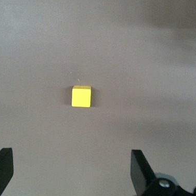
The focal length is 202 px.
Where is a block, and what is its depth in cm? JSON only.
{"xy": [81, 96], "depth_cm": 53.0}
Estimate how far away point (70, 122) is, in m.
0.601
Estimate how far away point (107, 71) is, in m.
0.574
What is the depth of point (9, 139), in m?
0.615
